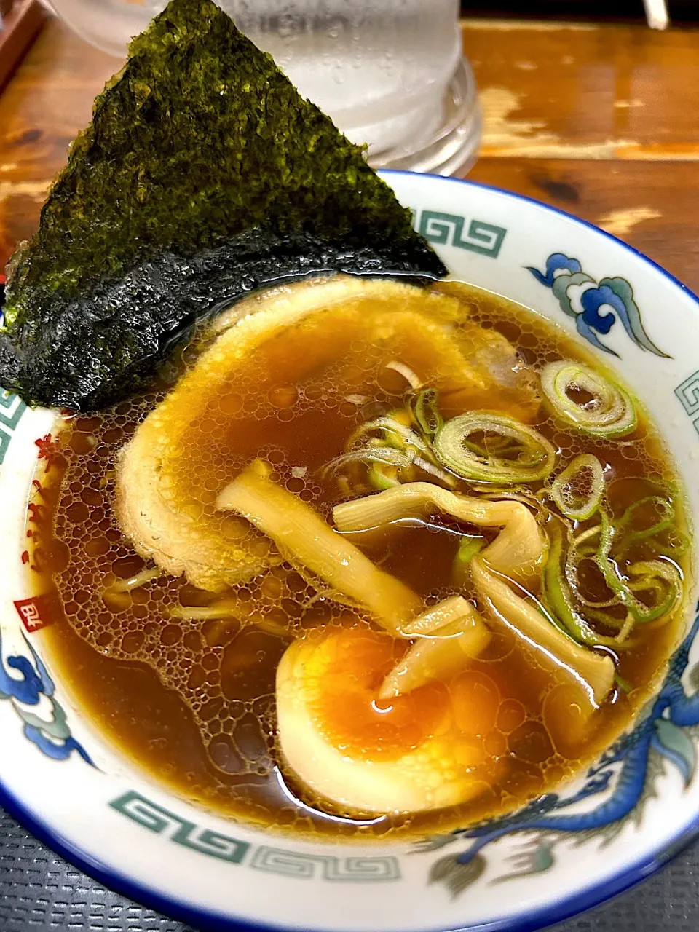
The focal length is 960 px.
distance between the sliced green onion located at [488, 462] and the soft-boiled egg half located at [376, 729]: 77 mm.
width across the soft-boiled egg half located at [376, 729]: 47 mm.
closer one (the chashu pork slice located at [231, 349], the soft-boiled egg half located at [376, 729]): The soft-boiled egg half.
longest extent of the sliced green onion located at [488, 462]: 31 mm.
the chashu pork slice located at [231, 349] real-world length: 109 mm.
